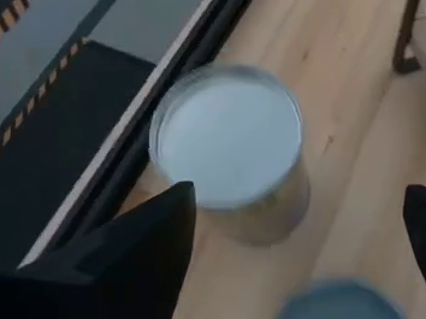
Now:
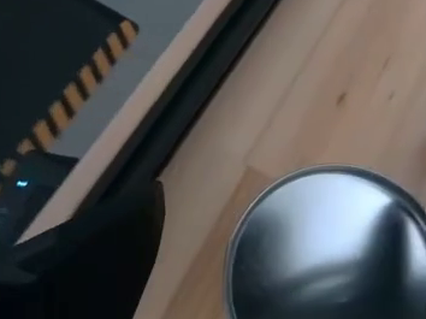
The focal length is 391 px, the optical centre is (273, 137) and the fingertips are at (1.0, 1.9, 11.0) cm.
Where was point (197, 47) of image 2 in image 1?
[190, 34]
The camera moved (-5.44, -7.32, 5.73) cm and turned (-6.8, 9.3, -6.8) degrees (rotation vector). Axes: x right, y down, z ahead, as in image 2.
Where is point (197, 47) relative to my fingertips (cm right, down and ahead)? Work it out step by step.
Match in image 1: (190, 34)
Lens distortion: small
With the camera's turn undone = (190, 34) rotated by (6.8, -9.3, 6.8) degrees = (133, -38)
Parallax in y = -38 − 47 = -85 px
Pixels from centre = -38 − 137 = -175 px
Depth = (focal length × move down − pixels from centre × move ahead) / parallax = (391 × (-7.32) − (-175) × 5.73) / (-85) = (-2862.12 − (-1002.75)) / (-85) = -1859.37 / (-85) = 21.9 cm
Right of the camera = (x − centre x) × depth / focal length = (197 − 273) × 21.9 / 391 = -4.3 cm
Down from the camera = (y − centre y) × depth / focal length = (47 − 137) × 21.9 / 391 = -5.0 cm
From the fingertips = (right, down, depth) − fingertips = (-4.3, -5.0, 21.9) − (1.0, 1.9, 11.0) = (-5.3, -6.9, 10.9) cm
Between the fingers? no
